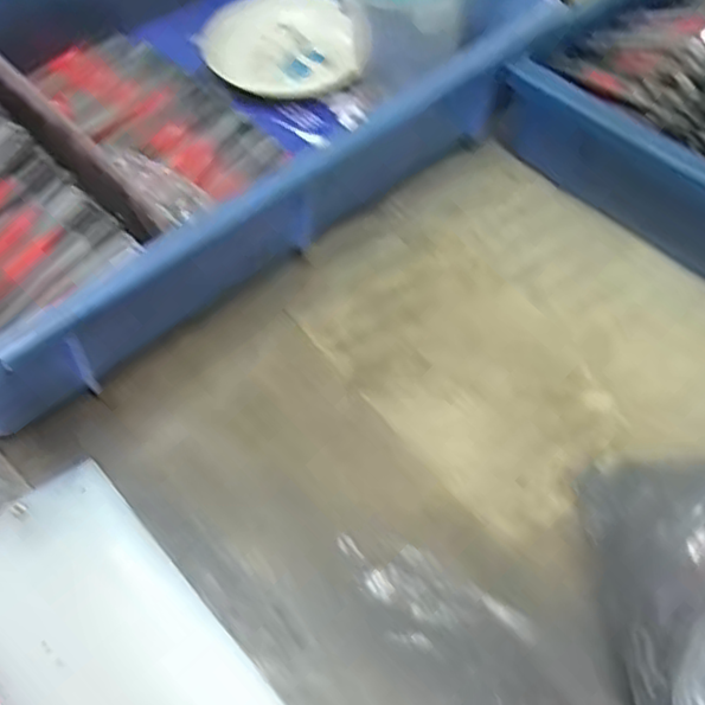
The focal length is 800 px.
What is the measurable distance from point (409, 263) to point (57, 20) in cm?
33.8

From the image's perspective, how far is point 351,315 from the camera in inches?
18.52

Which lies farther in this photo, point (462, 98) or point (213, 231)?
point (462, 98)

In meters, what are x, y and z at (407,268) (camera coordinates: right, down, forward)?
(0.032, -0.051, 0.492)

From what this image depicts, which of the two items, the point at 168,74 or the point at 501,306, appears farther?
the point at 168,74

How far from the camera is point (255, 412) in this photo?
426 mm

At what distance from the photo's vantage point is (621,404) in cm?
44.1

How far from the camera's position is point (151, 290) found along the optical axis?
1.300 feet

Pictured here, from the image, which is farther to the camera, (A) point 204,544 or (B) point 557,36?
(B) point 557,36

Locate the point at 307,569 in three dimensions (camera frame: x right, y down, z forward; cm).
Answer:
(-2.2, 10.3, 37.6)

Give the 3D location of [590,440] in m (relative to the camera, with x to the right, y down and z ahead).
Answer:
(0.124, 0.046, 0.426)

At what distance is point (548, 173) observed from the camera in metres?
0.54

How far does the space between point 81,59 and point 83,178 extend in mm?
173

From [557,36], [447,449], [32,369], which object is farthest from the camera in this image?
[557,36]

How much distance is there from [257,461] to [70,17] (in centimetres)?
40.1

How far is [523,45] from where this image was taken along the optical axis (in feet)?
1.61

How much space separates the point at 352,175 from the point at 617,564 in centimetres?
24.9

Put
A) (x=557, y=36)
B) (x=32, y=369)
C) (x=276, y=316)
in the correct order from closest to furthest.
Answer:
1. (x=32, y=369)
2. (x=276, y=316)
3. (x=557, y=36)

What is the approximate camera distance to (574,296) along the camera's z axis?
484 millimetres

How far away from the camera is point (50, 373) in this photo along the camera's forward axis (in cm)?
38.8

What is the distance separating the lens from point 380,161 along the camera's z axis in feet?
1.54

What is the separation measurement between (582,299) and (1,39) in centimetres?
44.3

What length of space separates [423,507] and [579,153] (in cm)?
24.8
